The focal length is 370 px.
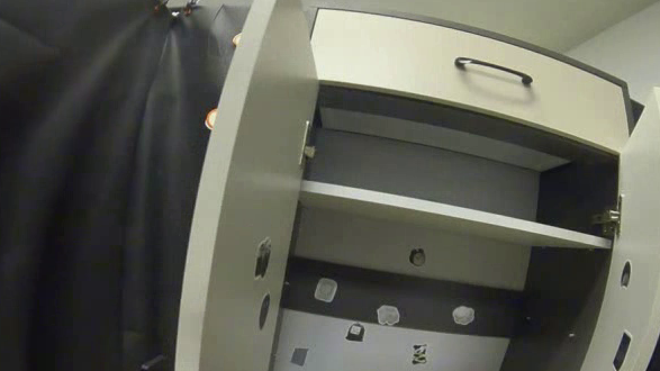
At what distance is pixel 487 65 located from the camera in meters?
0.44

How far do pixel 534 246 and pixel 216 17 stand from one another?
3.392ft

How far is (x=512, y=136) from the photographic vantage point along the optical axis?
498 mm

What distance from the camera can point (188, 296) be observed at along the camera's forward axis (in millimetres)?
162

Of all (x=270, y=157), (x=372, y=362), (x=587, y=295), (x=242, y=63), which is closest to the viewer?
(x=242, y=63)

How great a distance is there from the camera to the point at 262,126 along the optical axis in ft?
0.74

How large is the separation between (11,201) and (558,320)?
95.2 centimetres

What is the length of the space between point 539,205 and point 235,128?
2.210 ft

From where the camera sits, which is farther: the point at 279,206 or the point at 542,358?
the point at 542,358

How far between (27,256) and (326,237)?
1.883ft

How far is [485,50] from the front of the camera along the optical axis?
0.46m

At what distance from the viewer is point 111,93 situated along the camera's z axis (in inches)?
27.03

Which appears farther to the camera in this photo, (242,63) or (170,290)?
(170,290)

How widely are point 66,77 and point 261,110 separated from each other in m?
0.57

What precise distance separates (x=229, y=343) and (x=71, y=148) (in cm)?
61.1

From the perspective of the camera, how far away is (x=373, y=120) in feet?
1.91

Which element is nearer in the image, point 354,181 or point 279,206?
point 279,206

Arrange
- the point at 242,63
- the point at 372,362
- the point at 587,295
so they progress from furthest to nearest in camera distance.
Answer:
the point at 372,362 → the point at 587,295 → the point at 242,63

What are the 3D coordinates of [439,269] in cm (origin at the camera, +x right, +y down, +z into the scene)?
(21.9, 18.2, 67.0)

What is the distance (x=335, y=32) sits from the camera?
472mm

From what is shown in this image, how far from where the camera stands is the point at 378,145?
686 millimetres

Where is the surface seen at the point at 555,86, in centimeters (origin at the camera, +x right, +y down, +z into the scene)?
(33.7, -18.4, 44.7)

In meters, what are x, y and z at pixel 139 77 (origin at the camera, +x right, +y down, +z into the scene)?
(-0.472, -0.335, 0.794)
